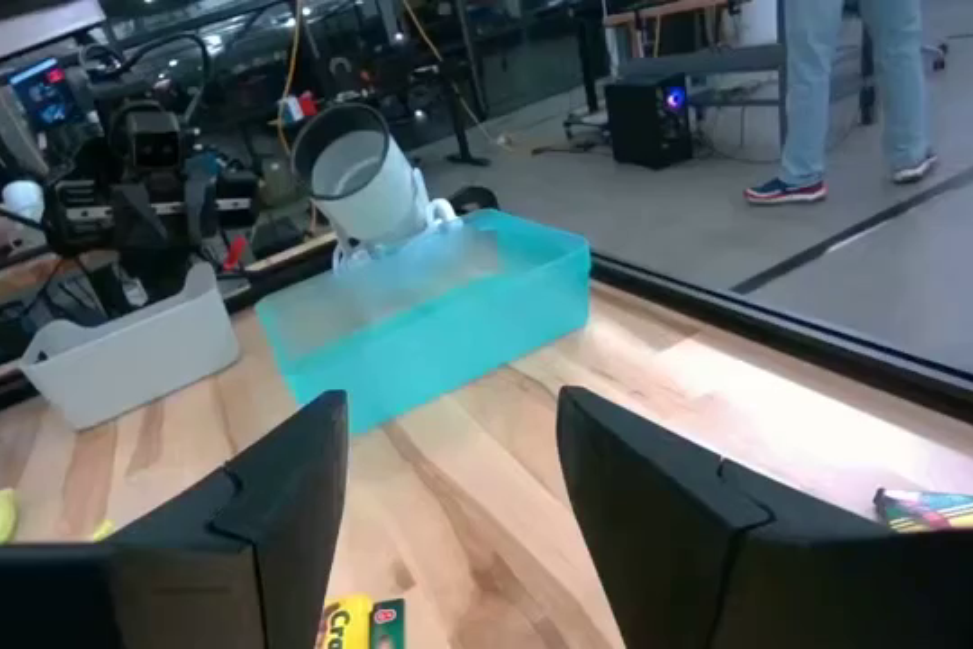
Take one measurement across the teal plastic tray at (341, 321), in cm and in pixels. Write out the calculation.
Real span ≈ 24.0 cm
Edge pixels: (285, 377), (588, 252)
Span in the image = √((588 − 285)² + (377 − 252)²) = 328 px
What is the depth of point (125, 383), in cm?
56.5
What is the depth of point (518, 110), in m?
4.651
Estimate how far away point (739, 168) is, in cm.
303.6
